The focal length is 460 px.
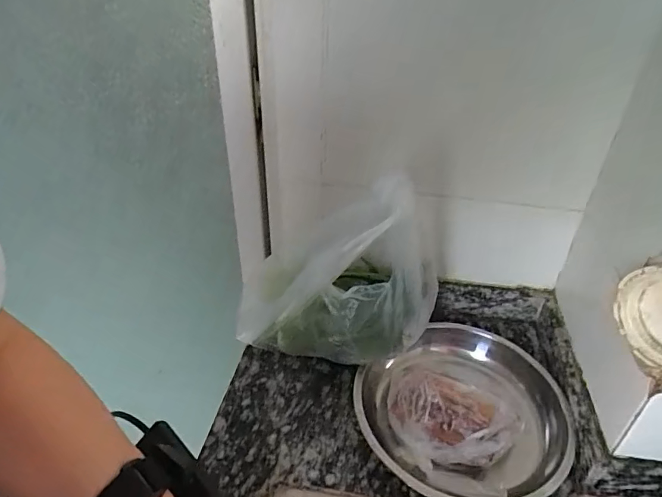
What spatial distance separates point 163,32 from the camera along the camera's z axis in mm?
590

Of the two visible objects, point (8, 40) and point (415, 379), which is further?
point (8, 40)

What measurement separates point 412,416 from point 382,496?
0.085m

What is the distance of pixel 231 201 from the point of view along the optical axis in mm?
702

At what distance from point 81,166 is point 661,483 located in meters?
0.862

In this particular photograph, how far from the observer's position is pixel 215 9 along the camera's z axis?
1.742 ft

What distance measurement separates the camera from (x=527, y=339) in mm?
643

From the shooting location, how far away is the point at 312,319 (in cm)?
55.0

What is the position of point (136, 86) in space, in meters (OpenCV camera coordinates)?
(-0.275, -0.229, 0.645)

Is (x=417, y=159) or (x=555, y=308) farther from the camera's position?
(x=417, y=159)

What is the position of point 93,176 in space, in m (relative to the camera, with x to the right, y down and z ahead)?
(-0.386, -0.117, 0.744)

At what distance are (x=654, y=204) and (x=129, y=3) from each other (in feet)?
2.224

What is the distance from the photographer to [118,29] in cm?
60.6

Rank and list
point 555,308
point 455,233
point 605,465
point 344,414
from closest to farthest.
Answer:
point 605,465 → point 344,414 → point 555,308 → point 455,233

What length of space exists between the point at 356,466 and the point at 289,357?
16.5 cm

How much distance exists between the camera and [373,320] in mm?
521

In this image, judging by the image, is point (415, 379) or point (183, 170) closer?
point (415, 379)

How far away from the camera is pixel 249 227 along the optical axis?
0.706m

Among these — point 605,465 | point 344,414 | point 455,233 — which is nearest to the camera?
point 605,465

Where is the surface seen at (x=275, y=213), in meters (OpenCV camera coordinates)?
(-0.080, -0.052, 0.667)

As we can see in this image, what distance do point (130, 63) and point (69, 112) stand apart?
15.0cm

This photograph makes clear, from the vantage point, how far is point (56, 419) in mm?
270

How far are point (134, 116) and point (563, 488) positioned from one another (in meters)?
0.718
